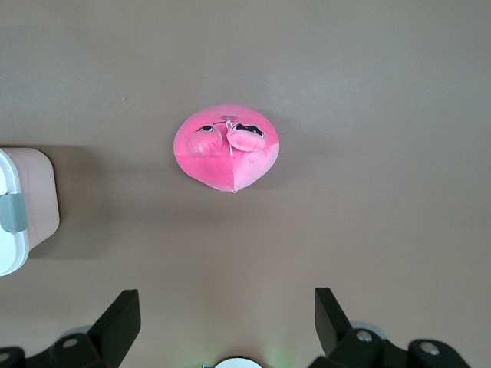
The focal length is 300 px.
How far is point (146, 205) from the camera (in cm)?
63.7
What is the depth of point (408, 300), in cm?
66.6
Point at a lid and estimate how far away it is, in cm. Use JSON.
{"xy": [14, 243], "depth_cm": 49.9}
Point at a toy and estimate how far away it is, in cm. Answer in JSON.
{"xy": [227, 143], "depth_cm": 44.8}
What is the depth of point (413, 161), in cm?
59.9
